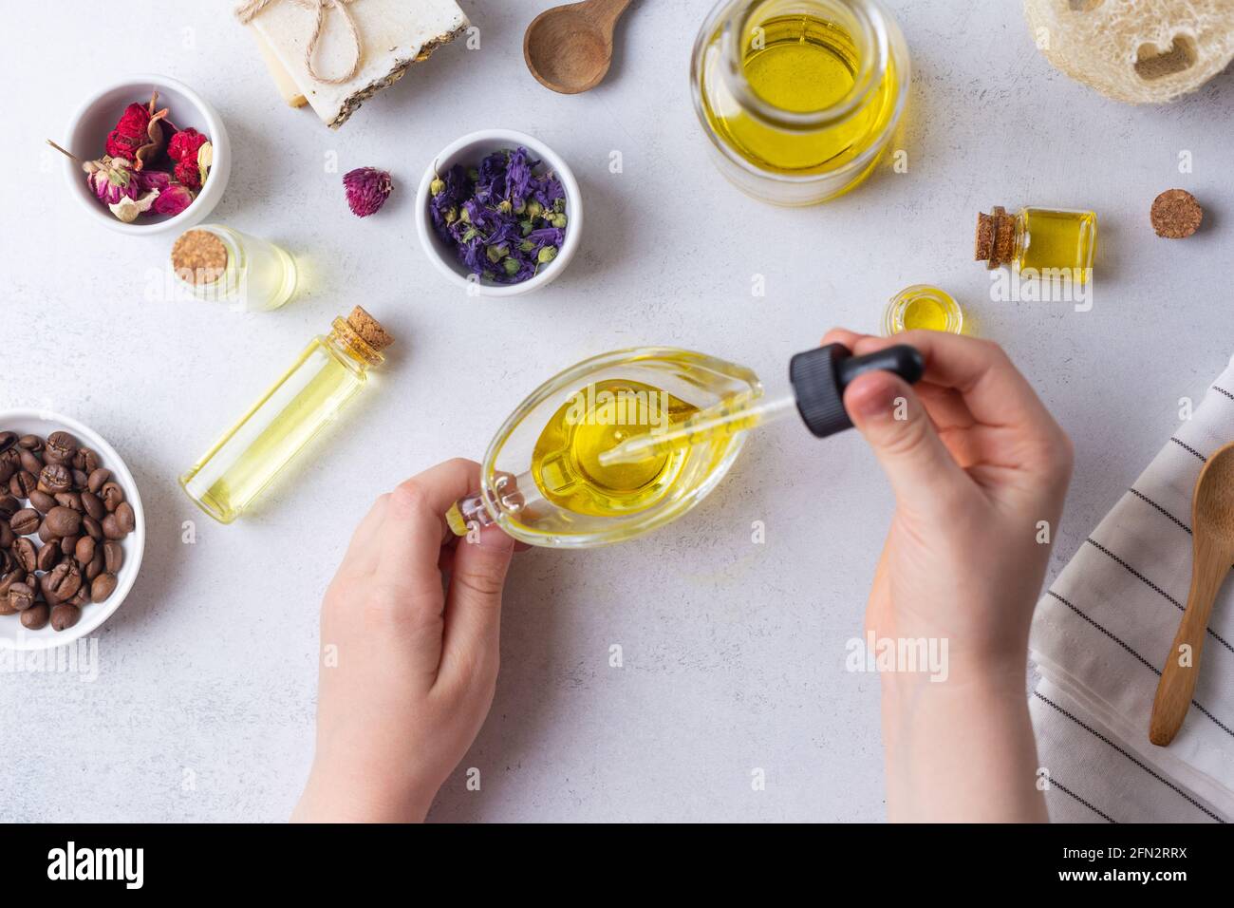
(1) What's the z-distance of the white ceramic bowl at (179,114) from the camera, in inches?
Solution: It's about 25.3 inches away.
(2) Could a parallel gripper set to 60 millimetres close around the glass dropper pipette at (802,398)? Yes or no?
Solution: yes
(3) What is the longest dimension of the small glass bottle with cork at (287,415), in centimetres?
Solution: It comes to about 11.7 centimetres.
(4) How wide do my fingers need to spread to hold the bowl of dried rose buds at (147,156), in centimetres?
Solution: About 7.1 centimetres across.
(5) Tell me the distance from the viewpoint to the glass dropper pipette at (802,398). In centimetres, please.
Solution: Somewhere near 51.8 centimetres.
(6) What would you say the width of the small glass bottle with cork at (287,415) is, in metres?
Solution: roughly 0.030 metres
